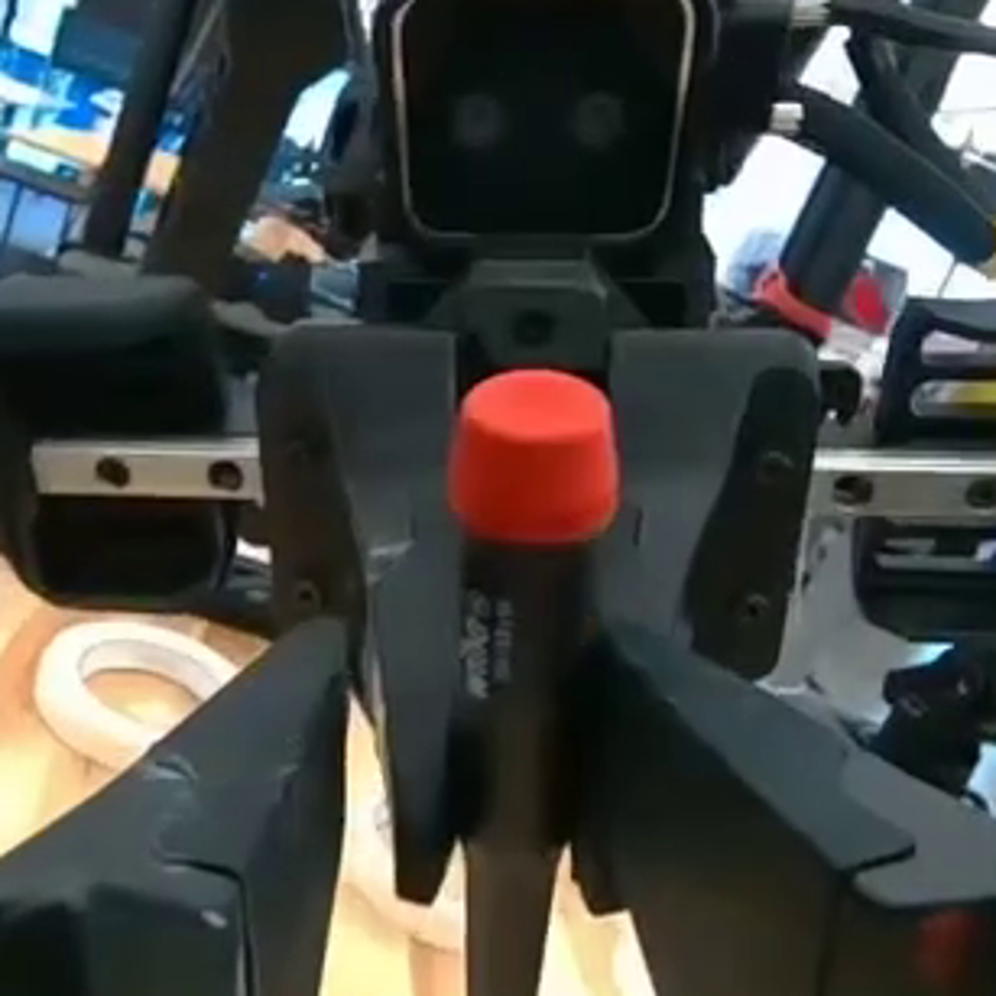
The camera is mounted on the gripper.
### Any idea how wide the red cap at (533, 446) is?
Approximately 1.4 cm.

### Give me the range from the camera to the red cap at (533, 446).
I'd say 8.8 cm.

